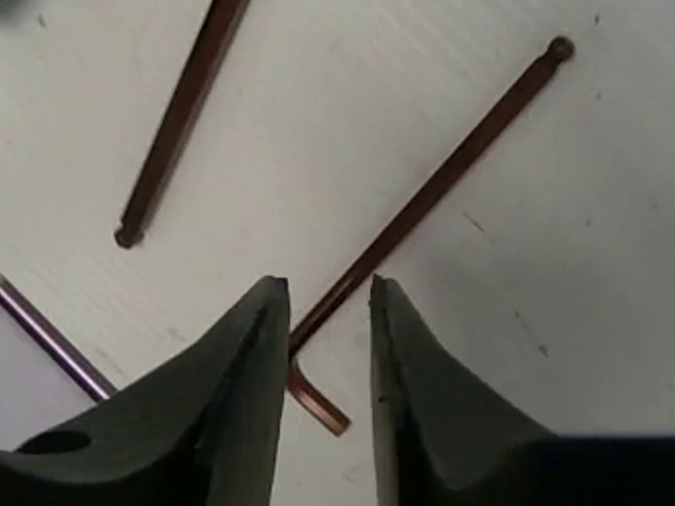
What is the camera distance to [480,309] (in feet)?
0.759

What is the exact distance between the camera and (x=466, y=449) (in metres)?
0.075

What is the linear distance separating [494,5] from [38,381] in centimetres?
23.5

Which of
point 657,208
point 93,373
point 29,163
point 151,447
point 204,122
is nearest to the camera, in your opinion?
point 151,447

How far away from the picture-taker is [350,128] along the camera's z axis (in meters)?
0.224

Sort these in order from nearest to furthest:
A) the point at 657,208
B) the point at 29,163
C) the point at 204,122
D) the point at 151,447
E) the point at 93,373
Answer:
the point at 151,447 → the point at 657,208 → the point at 204,122 → the point at 29,163 → the point at 93,373

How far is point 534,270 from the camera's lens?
21.9cm

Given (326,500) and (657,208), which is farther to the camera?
(326,500)

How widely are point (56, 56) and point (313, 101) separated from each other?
9.2cm

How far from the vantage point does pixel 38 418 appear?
13.25 inches

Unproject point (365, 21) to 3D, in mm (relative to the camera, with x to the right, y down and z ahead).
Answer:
(7, -61, 209)

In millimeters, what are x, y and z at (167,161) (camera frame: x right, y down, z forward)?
(-53, -29, 252)

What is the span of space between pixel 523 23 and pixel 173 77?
0.107 metres

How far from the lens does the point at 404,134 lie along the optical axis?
0.717ft

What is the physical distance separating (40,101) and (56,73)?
1.4 cm

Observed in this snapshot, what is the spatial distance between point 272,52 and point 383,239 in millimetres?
62

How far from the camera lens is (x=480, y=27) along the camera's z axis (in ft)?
0.649

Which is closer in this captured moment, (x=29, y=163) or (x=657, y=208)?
(x=657, y=208)

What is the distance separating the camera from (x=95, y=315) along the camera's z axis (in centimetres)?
30.0

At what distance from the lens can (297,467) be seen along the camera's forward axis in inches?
11.38

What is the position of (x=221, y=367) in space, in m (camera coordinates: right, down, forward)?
(-0.015, 0.015, 0.109)

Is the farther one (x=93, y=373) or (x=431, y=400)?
(x=93, y=373)

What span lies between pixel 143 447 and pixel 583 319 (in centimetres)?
16.6
